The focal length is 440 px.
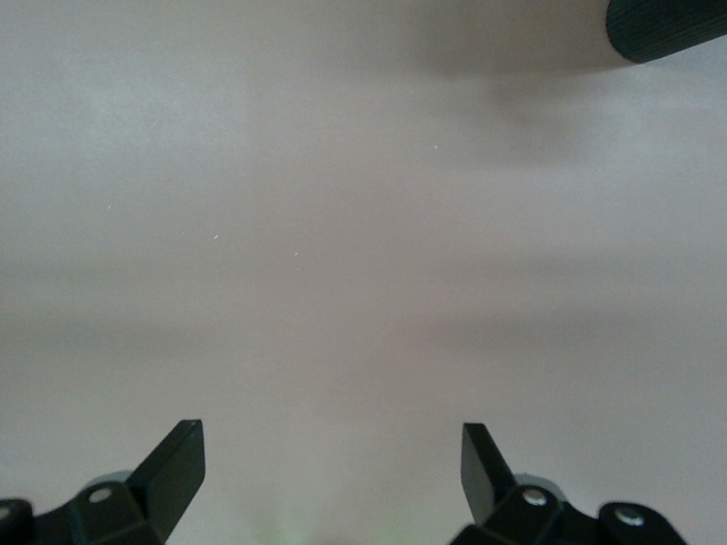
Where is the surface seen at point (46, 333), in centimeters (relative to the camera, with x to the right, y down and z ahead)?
(-41.2, 7.6, 56.0)

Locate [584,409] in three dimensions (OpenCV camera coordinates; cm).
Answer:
(30.1, 18.7, 60.3)

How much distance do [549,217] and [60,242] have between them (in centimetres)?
59.8

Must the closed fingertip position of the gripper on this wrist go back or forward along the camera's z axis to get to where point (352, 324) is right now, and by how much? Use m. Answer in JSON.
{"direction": "forward", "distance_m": 0.402}

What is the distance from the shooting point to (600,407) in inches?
23.72

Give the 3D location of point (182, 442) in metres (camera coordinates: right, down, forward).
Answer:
(-0.056, 0.051, 0.132)

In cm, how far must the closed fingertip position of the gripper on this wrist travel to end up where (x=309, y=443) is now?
48.2

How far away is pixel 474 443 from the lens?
13.2 centimetres

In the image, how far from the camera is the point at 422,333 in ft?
1.872

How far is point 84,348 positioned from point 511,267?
21.99 inches

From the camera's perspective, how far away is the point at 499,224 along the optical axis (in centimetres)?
53.8

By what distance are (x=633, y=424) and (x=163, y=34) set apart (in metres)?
0.774

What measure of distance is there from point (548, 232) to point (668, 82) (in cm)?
21.4

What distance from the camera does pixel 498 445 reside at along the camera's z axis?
61.4cm

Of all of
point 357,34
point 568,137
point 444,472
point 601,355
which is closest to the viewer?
point 357,34

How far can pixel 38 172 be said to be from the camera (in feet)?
1.677

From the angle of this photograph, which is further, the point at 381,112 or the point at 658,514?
the point at 381,112

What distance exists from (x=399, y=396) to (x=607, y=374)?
0.929 feet

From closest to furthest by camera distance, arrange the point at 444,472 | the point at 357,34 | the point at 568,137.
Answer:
the point at 357,34 < the point at 568,137 < the point at 444,472

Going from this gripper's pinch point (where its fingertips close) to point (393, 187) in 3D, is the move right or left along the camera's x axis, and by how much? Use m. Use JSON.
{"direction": "right", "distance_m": 0.043}

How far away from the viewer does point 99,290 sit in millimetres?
548

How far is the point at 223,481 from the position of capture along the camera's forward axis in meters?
0.620

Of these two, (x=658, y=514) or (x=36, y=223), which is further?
(x=36, y=223)

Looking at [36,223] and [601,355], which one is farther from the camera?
[601,355]

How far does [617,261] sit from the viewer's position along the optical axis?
55.2 centimetres

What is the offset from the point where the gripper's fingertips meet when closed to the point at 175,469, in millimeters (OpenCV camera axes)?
(-45, -3, -36)

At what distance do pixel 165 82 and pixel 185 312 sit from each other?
0.273 m
